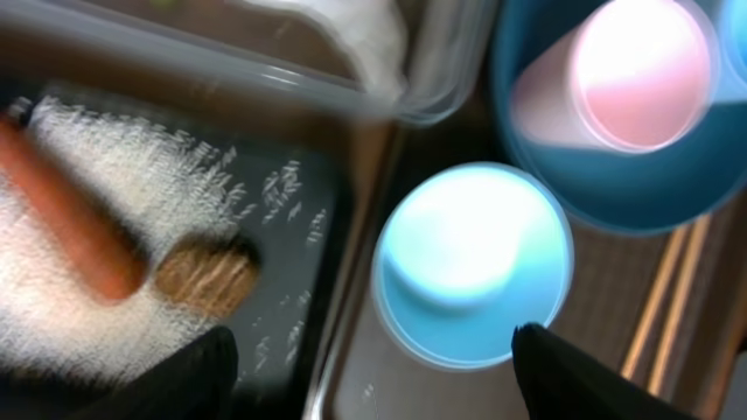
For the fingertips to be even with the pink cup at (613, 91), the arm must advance 0.13 meters.
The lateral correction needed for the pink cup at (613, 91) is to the right.
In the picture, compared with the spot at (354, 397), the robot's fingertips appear higher.
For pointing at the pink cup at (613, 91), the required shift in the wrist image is up.
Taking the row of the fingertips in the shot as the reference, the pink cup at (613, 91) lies above it.
